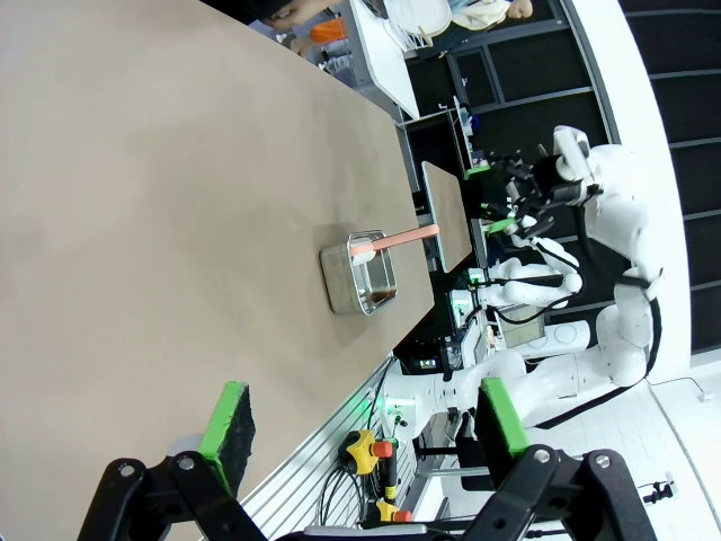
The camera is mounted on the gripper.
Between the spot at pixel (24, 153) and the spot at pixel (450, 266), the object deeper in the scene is the spot at pixel (450, 266).
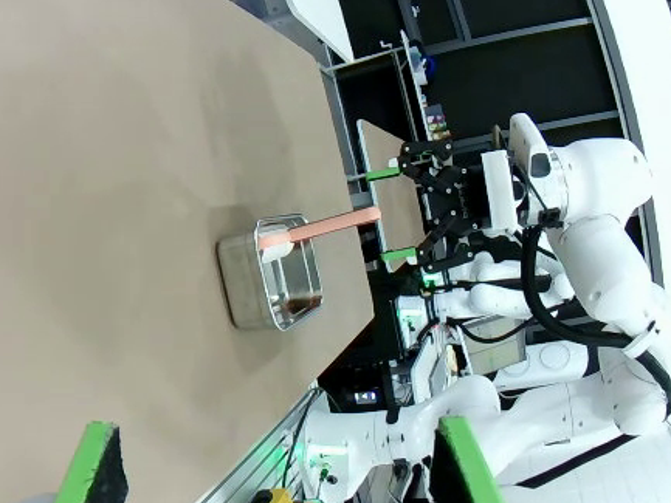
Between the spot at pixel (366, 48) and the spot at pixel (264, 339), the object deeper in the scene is the spot at pixel (366, 48).
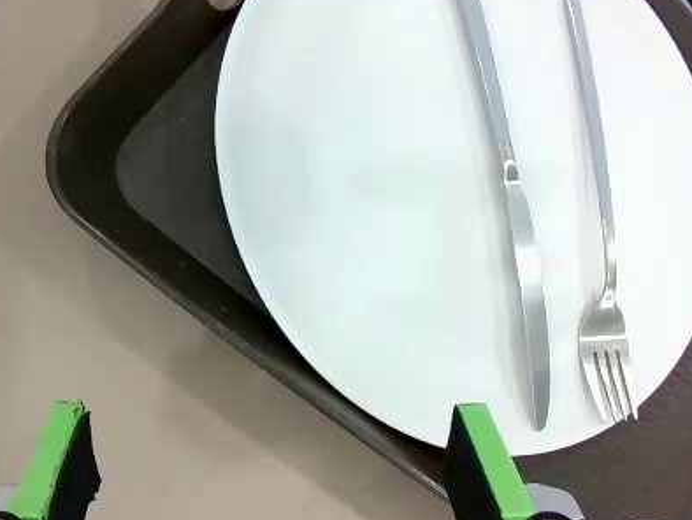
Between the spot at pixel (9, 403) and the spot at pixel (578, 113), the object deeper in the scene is the spot at pixel (578, 113).
